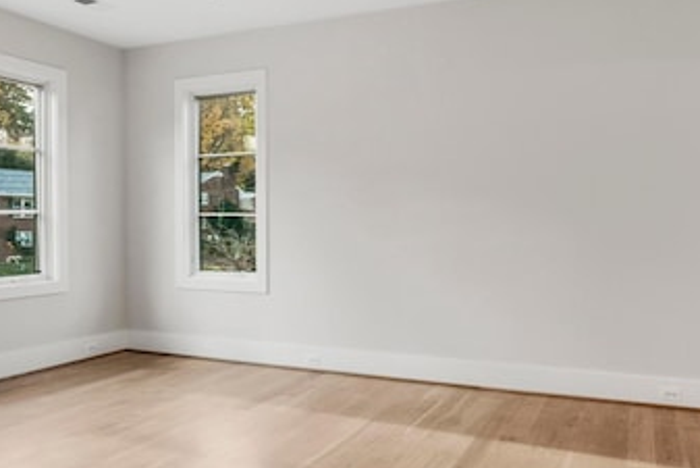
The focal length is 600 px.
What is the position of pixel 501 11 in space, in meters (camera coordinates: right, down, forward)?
(1.13, -1.66, 4.39)

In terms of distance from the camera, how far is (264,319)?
529cm

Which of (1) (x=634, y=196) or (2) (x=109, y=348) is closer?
(1) (x=634, y=196)

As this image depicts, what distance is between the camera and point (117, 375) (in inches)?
194

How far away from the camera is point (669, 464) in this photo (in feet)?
10.1

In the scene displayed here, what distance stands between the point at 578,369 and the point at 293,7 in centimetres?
346

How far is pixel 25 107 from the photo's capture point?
514 centimetres

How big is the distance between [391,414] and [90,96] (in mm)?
4015

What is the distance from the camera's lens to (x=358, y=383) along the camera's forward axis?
183 inches

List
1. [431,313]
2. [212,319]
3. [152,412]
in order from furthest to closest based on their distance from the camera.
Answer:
1. [212,319]
2. [431,313]
3. [152,412]

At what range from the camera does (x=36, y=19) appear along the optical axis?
5.00 meters

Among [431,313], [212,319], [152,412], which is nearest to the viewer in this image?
[152,412]

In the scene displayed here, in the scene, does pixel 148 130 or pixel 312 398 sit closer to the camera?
pixel 312 398

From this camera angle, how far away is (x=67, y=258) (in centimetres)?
536

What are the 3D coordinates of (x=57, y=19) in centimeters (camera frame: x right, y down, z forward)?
(-246, -180, 500)

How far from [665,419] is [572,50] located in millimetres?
2533

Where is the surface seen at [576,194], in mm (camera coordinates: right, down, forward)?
(1602, -282, 4189)

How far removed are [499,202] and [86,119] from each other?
3.82 meters

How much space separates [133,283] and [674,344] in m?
4.73

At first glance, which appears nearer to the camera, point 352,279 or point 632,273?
point 632,273

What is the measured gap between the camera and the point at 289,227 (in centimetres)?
518

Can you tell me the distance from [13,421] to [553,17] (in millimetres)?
4514

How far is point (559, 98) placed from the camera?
4234mm
